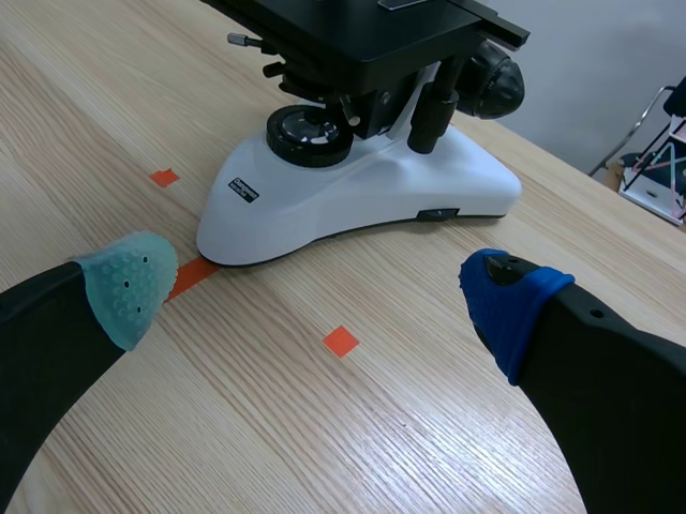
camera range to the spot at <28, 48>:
0.45 m.
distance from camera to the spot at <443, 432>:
0.28 m.
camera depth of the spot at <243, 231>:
0.29 m.
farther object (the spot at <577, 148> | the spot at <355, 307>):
The spot at <577, 148>.
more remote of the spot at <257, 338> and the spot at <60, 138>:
The spot at <60, 138>.
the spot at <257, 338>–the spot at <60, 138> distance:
0.27 m.
